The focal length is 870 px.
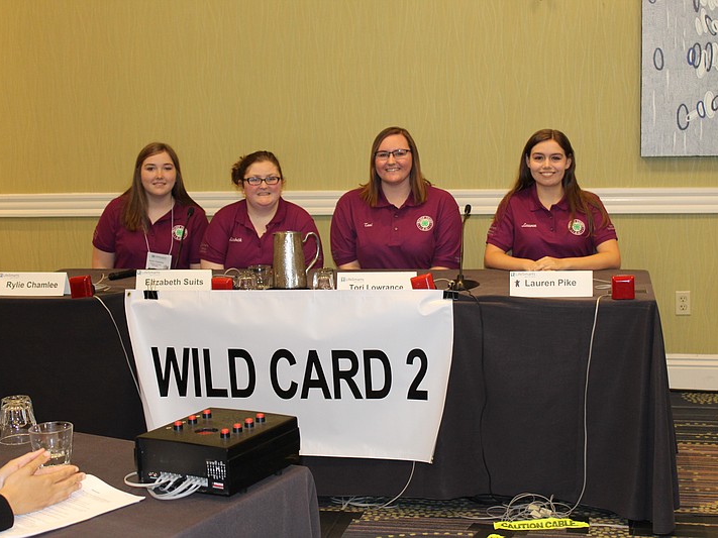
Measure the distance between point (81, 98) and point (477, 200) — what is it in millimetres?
2183

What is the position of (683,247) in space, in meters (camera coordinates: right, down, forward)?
(1.56, -0.10, 4.18)

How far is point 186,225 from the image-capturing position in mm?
3589

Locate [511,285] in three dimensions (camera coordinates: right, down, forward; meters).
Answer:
(0.46, 0.05, 2.63)

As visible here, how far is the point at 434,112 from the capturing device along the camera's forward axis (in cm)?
434

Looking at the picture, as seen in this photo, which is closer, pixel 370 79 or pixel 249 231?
pixel 249 231

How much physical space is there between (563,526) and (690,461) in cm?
84

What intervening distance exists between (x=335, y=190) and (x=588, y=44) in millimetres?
1423

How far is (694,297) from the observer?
13.8ft

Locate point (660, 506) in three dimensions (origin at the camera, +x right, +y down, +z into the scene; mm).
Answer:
(859, 675, 2478)

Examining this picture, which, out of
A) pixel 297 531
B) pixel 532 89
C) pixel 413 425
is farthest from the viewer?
pixel 532 89

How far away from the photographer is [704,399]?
406 cm

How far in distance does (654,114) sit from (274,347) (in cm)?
240

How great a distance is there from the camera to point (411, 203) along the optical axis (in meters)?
3.63

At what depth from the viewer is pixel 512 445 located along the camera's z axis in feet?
8.74

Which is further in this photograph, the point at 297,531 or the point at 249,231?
the point at 249,231

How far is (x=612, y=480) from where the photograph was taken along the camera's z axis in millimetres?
2613

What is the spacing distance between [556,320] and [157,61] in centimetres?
288

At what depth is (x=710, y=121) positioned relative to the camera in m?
4.04

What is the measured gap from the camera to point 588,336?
2559 mm

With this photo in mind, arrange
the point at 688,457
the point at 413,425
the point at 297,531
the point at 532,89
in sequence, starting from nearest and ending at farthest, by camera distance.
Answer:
the point at 297,531 → the point at 413,425 → the point at 688,457 → the point at 532,89

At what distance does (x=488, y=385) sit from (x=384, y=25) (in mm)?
2323

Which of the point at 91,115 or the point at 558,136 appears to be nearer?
the point at 558,136
